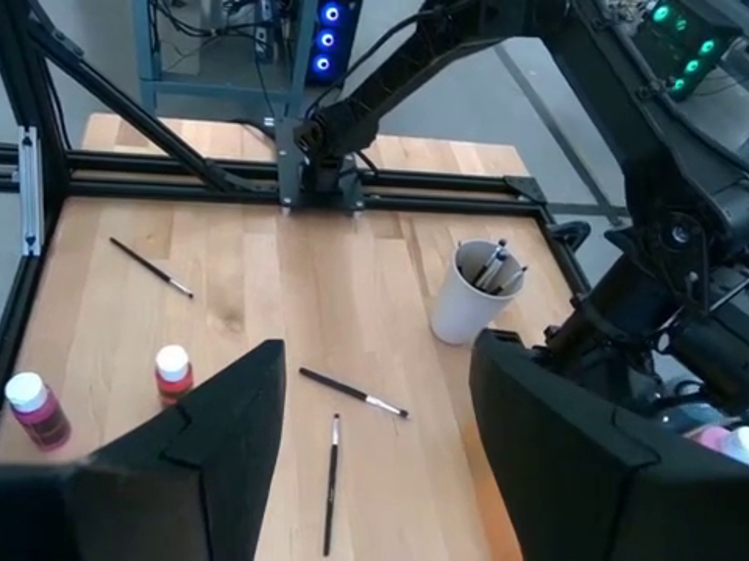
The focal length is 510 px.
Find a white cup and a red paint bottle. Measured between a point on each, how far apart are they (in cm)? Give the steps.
White cup: pixel (468, 309), depth: about 57.6 cm
Red paint bottle: pixel (35, 405), depth: about 41.7 cm
Difference across the image: about 40.7 cm
Depth difference = 57.6 - 41.7 = 15.9 cm
Straight-line distance = sqrt(difference across the image^2 + depth difference^2) = sqrt(40.7^2 + 15.9^2) = 43.7 cm
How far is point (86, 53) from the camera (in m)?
2.240
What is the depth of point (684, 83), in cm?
308.0
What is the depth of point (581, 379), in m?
0.420
